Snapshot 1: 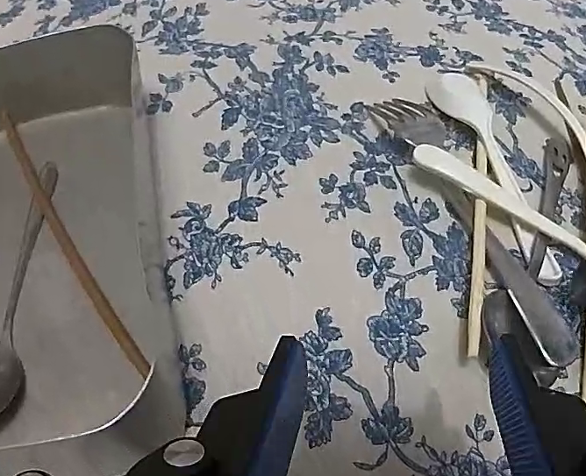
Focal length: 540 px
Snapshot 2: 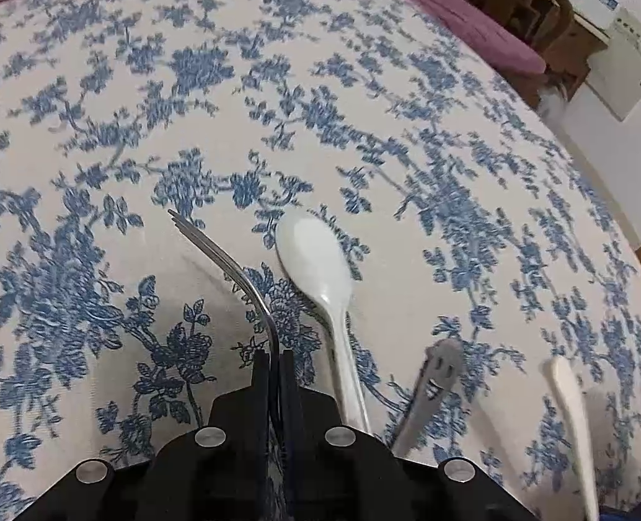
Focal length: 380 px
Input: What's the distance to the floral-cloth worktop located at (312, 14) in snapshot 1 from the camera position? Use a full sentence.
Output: The floral-cloth worktop located at (312, 14) in snapshot 1 is at a depth of 35.7 cm.
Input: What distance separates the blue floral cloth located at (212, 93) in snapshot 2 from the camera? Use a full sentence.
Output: The blue floral cloth located at (212, 93) in snapshot 2 sits 23.4 cm from the camera.
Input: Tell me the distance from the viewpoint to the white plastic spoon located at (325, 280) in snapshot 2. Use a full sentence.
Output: The camera sees the white plastic spoon located at (325, 280) in snapshot 2 at a depth of 16.5 cm.
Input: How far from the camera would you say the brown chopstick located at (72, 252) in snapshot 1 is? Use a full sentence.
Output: The camera's distance to the brown chopstick located at (72, 252) in snapshot 1 comes out to 23.7 cm.
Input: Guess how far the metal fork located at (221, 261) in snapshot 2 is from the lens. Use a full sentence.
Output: The metal fork located at (221, 261) in snapshot 2 sits 16.8 cm from the camera.
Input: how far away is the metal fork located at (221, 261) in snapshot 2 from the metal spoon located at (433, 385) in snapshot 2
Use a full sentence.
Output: The direct distance between the metal spoon located at (433, 385) in snapshot 2 and the metal fork located at (221, 261) in snapshot 2 works out to 11.5 cm.
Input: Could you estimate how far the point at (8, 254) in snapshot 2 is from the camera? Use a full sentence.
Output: The scene depth at the point at (8, 254) in snapshot 2 is 14.0 cm.
